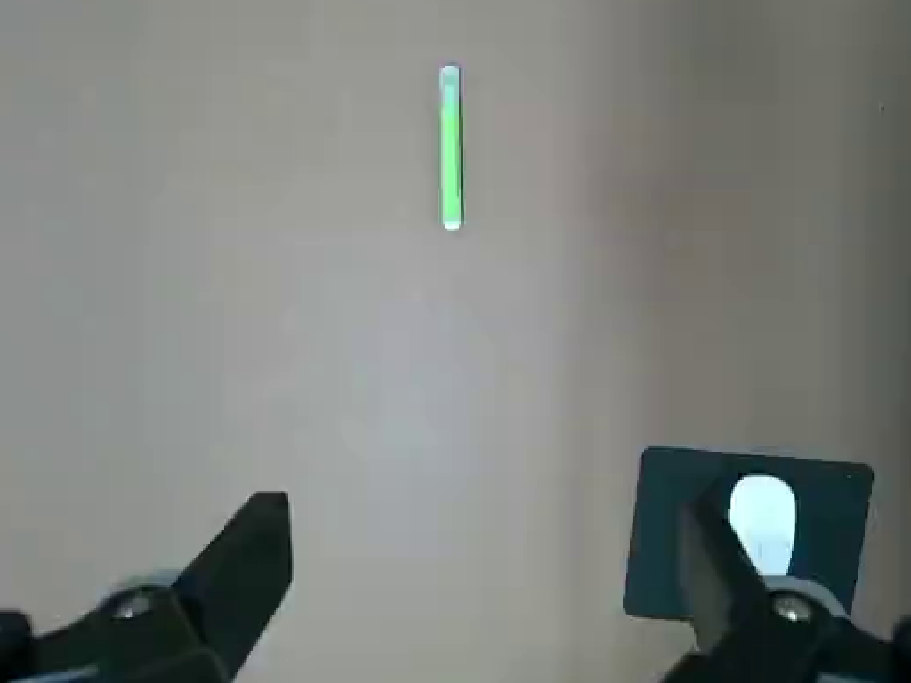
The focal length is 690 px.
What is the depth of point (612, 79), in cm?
56.7
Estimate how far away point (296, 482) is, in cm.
61.5
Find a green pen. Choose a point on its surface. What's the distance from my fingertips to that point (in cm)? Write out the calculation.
Where the fingertips would meet: at (489, 507), depth ≈ 15.6 cm
Green pen: at (449, 73), depth ≈ 56.7 cm
Forward = object depth - fingertip depth = 56.7 - 15.6 = 41.1 cm
Right of the fingertips ≈ -5.5 cm
Down from the fingertips ≈ -22.3 cm
Total distance = √(forward² + right² + down²) = √(41.1² + (-5.5)² + (-22.3)²) = 47.1 cm
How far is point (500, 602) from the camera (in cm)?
62.7
